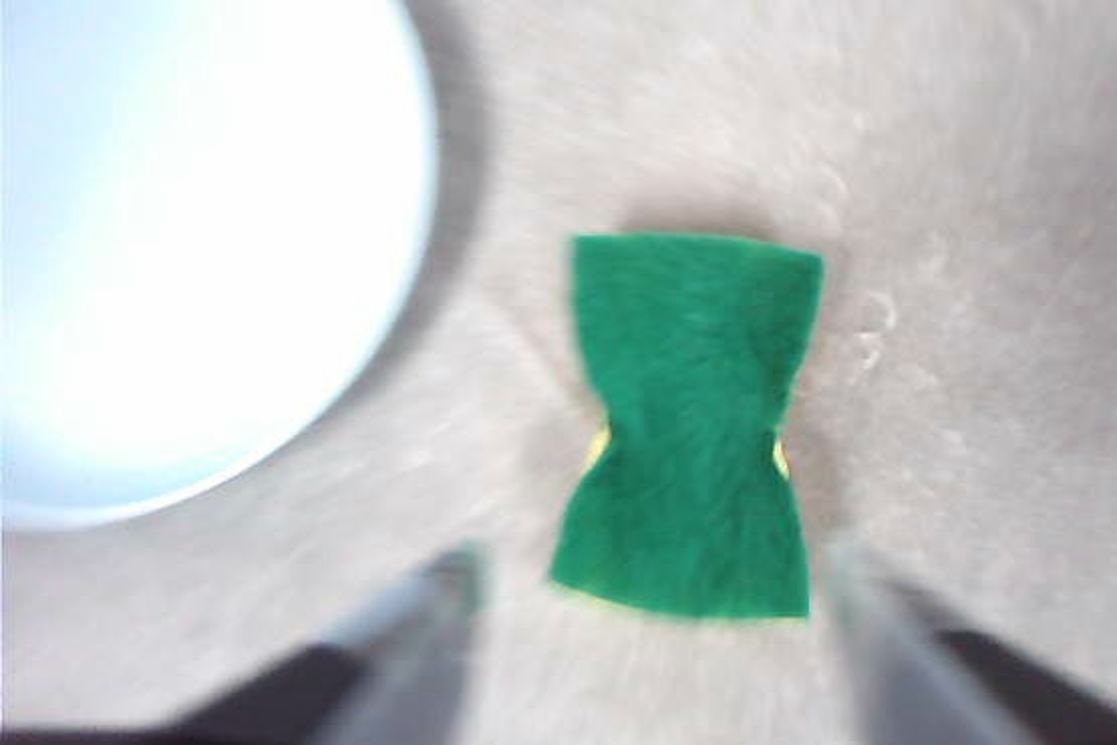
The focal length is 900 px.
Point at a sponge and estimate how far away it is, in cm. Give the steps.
Pixel: (681, 526)
Opposite edges: (679, 615), (695, 235)
Size in the image = √((695 − 679)² + (615 − 235)²) = 380 px
True size ≈ 9.6 cm
Distance = focal length × true size ÷ size in the image = 900 × 9.6 ÷ 380 = 22.7 cm
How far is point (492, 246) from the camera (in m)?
0.272
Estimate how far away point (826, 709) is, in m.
0.254
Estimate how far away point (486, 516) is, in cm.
26.5
